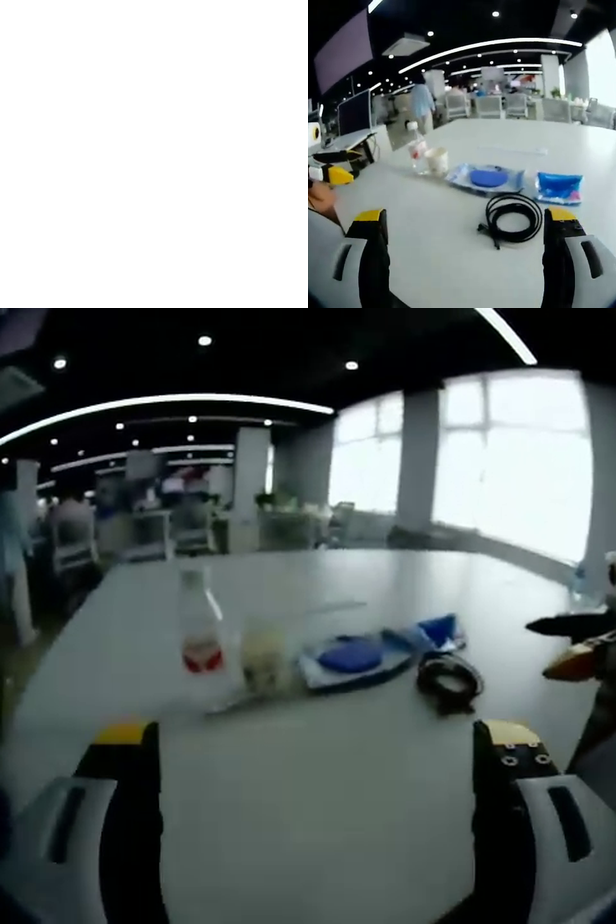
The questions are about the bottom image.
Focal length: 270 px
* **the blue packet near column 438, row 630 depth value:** 19.3 in
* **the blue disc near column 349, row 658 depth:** 16.2 in
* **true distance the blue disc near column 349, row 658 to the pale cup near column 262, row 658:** 6.1 in
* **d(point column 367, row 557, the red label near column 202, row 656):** 40.2 in
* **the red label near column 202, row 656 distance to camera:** 10.8 in
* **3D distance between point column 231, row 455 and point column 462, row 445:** 193.4 in
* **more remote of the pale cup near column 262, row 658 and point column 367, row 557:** point column 367, row 557
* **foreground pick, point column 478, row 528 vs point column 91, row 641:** point column 91, row 641
